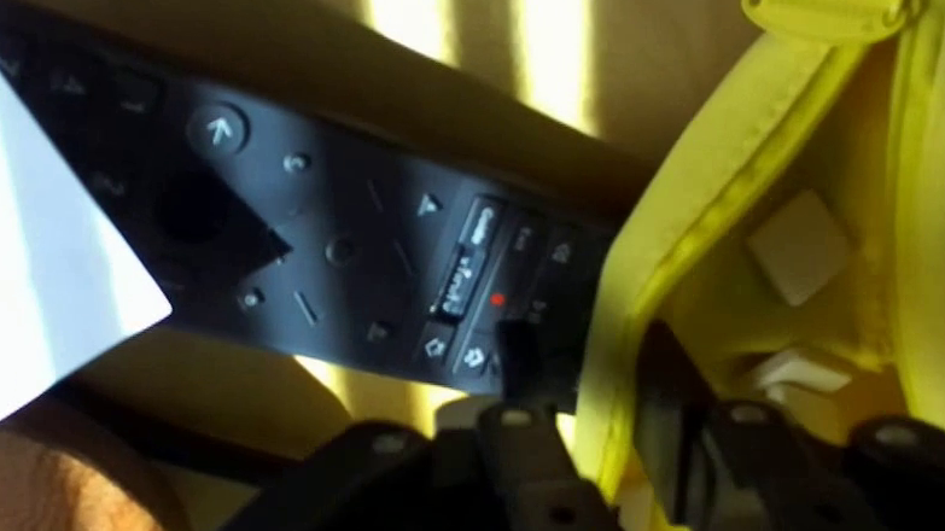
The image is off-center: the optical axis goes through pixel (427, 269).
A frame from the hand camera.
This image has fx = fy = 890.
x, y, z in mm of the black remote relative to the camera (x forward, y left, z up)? (158, 16, 7)
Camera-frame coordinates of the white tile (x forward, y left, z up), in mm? (172, -72, 5)
